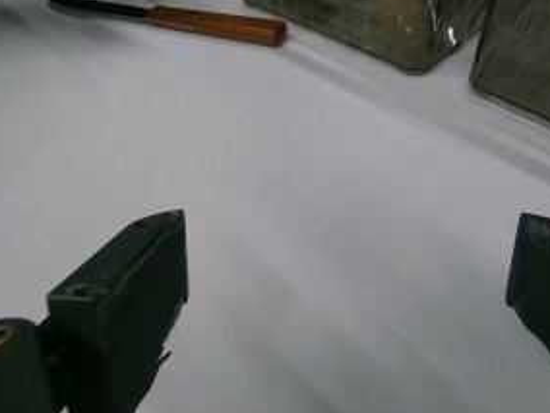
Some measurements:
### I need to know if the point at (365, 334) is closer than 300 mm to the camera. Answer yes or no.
yes

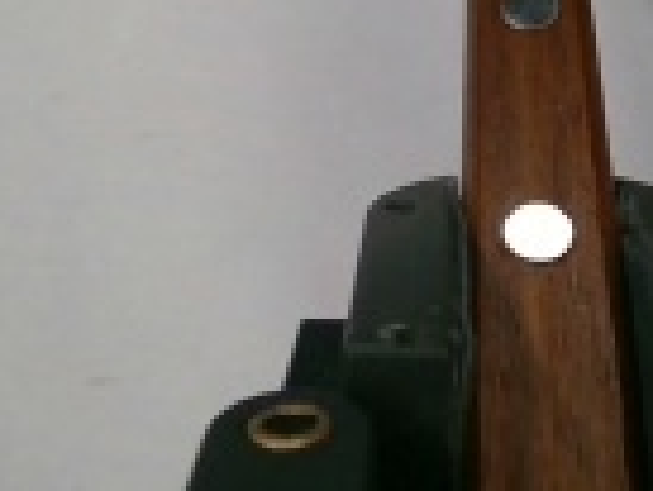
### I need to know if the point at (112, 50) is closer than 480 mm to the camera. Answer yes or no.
yes

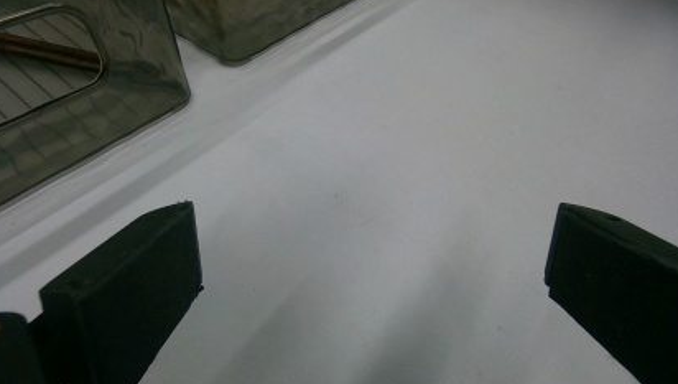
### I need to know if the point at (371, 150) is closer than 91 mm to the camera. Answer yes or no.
no

